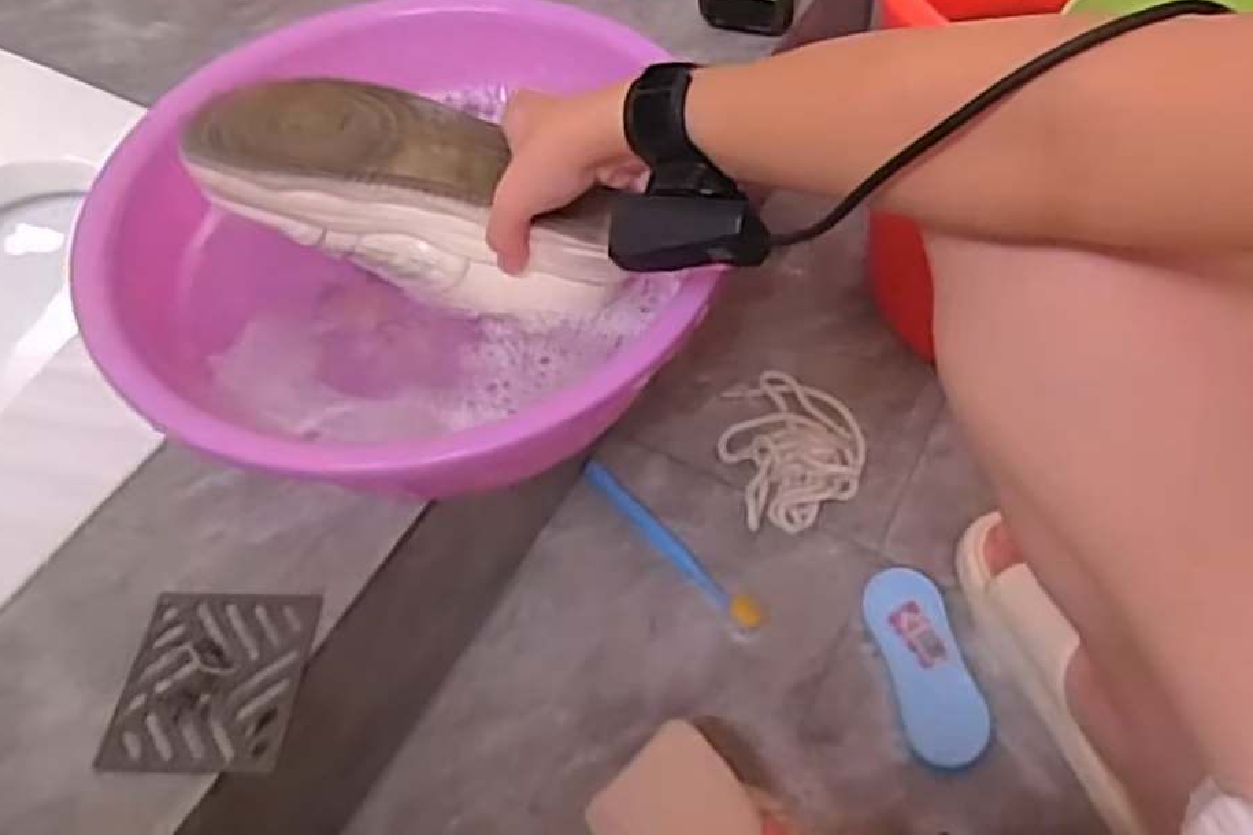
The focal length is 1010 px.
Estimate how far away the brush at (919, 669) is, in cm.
68.8
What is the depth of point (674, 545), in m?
0.742
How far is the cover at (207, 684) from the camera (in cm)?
51.1
